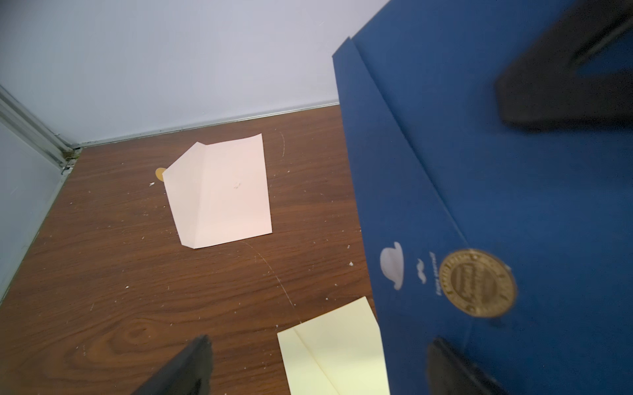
What's the depth to the point at x=57, y=155, in centimeters? Leave out the unit.
44.4
What's the camera depth reading for the point at x=185, y=223, in centimeters? Leave out the unit.
33.6
From the camera, how far is the point at x=334, y=21, in centimeters? Leave out the unit.
40.7
Out of the point at x=300, y=120 and the point at x=485, y=132, which is closer in?
point at x=485, y=132
Guess how far the point at x=111, y=22 is from the lens. [centimeters] Leave out the unit.
35.7
